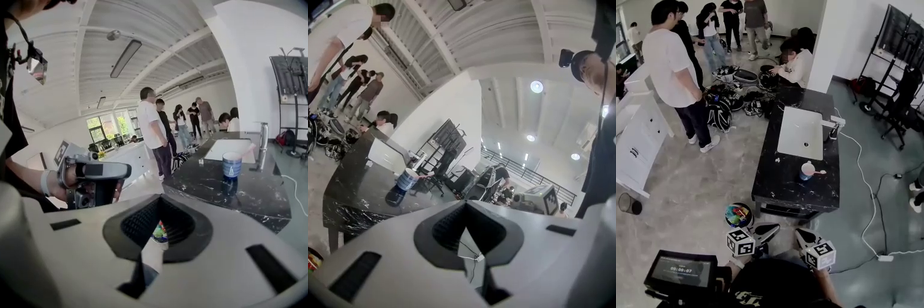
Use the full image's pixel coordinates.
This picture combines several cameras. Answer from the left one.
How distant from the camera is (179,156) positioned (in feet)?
5.606

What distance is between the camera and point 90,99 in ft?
9.690

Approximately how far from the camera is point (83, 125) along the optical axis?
13.532 ft

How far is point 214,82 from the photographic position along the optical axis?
122.55 inches

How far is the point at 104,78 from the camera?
2.057 m

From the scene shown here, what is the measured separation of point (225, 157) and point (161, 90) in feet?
16.385

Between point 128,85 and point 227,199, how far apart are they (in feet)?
13.614

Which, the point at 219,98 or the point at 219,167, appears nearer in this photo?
the point at 219,167

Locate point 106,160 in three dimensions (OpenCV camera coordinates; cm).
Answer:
(-79.8, 10.9, 145.4)

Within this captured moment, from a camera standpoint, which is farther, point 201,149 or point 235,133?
point 235,133

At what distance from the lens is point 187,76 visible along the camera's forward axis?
279.3 cm

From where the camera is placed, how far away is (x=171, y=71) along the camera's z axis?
2655mm

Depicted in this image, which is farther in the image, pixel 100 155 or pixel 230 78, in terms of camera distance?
pixel 230 78

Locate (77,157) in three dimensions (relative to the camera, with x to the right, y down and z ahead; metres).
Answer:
(-0.157, 0.008, 0.157)

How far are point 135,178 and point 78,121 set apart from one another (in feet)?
15.452

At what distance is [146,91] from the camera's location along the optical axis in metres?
1.107

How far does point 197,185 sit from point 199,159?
0.606ft

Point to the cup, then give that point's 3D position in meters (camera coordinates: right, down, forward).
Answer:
(231, 164), at (0.280, 0.041, 0.263)
